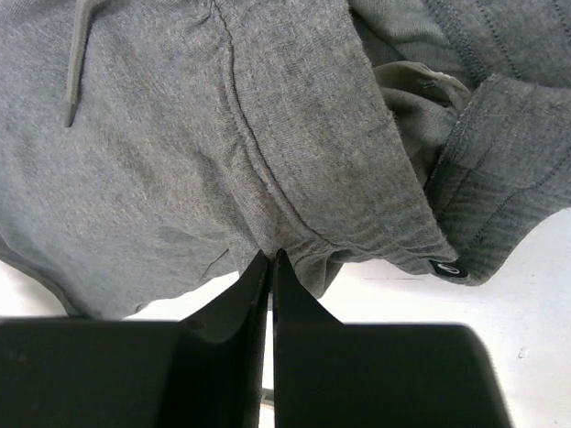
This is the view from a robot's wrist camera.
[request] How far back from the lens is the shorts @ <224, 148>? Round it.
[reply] 15 centimetres
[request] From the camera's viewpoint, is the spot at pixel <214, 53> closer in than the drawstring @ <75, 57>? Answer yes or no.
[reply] Yes
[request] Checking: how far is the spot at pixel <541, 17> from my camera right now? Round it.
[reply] 13 centimetres
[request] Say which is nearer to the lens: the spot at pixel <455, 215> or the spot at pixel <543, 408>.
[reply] The spot at pixel <455, 215>
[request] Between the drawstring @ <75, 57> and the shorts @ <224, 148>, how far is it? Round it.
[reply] 9 centimetres
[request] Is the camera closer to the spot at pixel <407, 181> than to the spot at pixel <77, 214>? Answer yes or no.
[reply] Yes
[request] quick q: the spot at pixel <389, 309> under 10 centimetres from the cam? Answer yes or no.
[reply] No
